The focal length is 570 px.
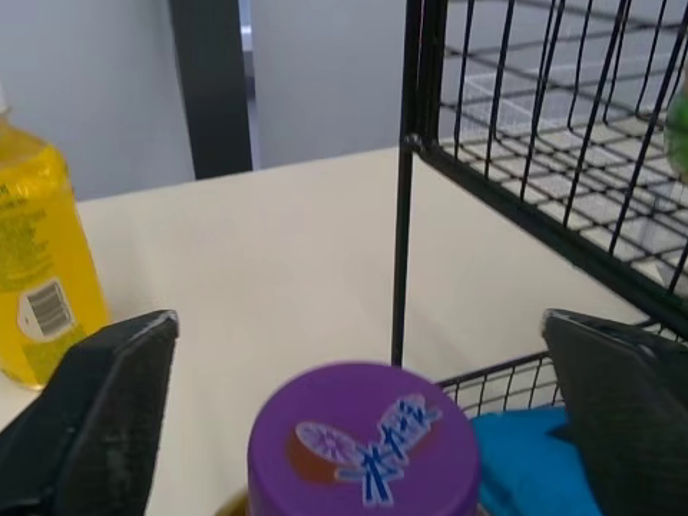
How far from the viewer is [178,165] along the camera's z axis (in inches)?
25.03

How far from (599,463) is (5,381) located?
30.0cm

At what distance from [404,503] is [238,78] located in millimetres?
585

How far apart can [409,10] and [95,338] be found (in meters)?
0.11

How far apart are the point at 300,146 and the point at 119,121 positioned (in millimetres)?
210

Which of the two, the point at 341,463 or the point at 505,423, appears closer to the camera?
the point at 341,463

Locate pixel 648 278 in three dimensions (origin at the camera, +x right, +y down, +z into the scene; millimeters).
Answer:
(52, 4, 98)

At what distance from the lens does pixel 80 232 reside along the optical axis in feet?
0.87

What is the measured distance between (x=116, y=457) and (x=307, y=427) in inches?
0.97

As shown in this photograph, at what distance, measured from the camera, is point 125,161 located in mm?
606

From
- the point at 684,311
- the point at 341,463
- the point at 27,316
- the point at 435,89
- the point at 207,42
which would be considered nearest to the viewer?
the point at 341,463

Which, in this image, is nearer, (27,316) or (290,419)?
(290,419)

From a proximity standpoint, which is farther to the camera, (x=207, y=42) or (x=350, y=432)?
(x=207, y=42)

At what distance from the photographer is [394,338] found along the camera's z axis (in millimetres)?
183

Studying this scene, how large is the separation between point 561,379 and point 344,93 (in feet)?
2.03

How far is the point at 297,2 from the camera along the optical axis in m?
0.60

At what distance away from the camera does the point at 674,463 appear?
6.7 centimetres

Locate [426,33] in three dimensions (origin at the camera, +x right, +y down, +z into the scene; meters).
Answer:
(0.020, -0.055, 0.139)

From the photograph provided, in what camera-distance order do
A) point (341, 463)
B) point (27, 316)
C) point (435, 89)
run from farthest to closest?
1. point (27, 316)
2. point (435, 89)
3. point (341, 463)

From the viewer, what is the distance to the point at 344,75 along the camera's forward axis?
2.168 feet

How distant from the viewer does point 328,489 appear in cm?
6.2

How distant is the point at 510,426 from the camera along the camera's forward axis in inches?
7.12

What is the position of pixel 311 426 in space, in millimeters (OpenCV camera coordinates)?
(-4, 21, 68)
